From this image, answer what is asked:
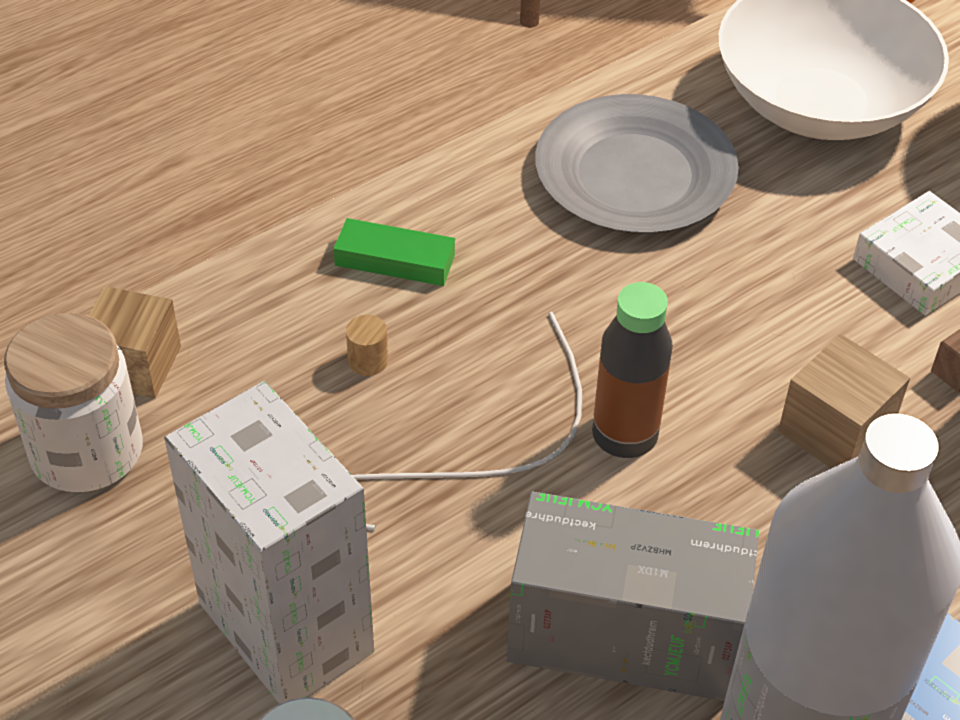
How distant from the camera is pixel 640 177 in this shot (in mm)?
1243

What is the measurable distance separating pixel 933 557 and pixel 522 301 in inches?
19.42

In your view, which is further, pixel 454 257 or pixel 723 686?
pixel 454 257

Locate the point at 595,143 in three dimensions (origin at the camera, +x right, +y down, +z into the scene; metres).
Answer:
(0.089, -0.167, 1.268)

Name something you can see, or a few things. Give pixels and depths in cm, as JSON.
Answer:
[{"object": "bottle", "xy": [633, 373], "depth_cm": 101.0}, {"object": "cube", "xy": [840, 401], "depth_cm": 103.8}]

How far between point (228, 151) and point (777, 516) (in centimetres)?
155.2

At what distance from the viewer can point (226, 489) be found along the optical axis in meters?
0.850

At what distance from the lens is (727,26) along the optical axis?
1290 millimetres

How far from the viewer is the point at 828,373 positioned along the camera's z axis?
1.053 metres

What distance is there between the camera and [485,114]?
2.249 m

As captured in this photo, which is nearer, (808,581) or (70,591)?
(808,581)

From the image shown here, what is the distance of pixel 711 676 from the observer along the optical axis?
37.04 inches

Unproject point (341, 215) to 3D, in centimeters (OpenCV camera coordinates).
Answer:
(-10.3, -10.7, 121.8)

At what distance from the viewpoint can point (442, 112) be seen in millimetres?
2251

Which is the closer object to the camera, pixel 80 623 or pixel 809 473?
pixel 80 623

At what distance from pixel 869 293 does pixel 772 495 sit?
200 millimetres

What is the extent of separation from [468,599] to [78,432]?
25.8 cm

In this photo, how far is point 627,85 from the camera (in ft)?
4.329
